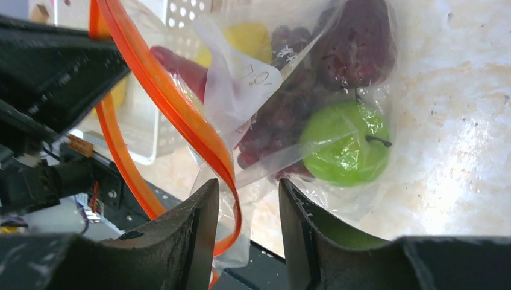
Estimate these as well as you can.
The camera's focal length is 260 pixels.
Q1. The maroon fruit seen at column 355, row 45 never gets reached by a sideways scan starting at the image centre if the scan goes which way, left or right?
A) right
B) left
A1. B

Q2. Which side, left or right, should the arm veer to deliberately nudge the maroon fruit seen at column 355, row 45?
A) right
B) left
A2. A

